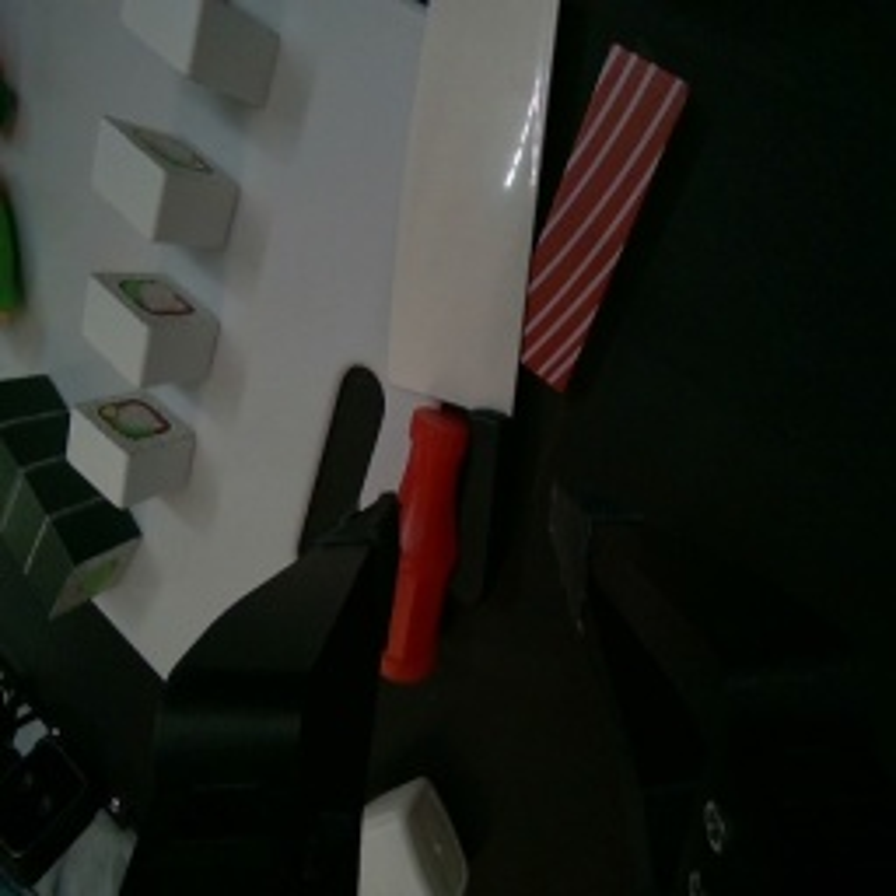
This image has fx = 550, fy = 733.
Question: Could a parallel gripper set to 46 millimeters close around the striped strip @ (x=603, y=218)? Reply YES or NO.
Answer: YES

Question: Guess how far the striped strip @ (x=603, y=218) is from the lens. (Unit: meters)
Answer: roughly 0.16 meters

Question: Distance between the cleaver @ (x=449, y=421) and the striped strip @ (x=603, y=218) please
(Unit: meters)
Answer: roughly 0.07 meters

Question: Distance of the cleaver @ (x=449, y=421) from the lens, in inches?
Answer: roughly 7 inches

